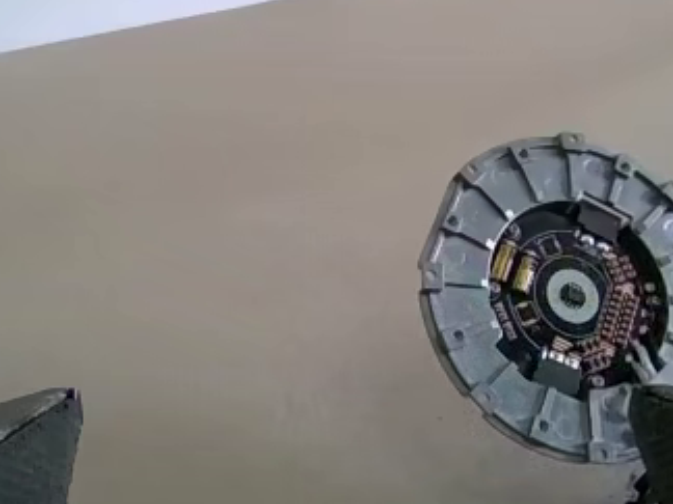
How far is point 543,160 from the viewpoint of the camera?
19.9cm

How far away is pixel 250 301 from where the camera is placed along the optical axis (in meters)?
0.328

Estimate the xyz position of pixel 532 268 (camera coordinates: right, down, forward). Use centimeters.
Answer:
(4.6, 0.5, 19.9)

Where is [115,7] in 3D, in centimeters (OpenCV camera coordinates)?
(-19.1, -21.1, 72.2)

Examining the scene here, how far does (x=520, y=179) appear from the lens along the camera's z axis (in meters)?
0.198

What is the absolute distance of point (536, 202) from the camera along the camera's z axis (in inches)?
7.78

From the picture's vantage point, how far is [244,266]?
353 mm

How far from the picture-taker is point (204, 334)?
308 mm

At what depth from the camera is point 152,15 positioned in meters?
0.742

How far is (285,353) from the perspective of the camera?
0.970ft

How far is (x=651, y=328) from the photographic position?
197 millimetres
